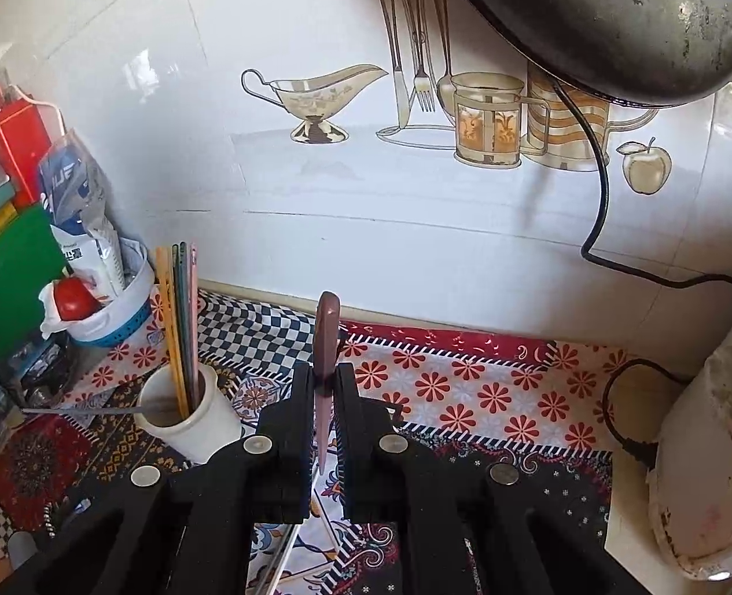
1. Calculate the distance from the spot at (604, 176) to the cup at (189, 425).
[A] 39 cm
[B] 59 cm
[A] 39 cm
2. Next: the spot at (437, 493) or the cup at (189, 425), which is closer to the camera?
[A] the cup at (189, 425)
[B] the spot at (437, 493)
[B] the spot at (437, 493)
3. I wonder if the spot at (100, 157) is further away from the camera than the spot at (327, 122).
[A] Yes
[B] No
[A] Yes
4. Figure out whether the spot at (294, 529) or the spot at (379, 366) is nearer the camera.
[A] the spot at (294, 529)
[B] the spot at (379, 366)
[A] the spot at (294, 529)
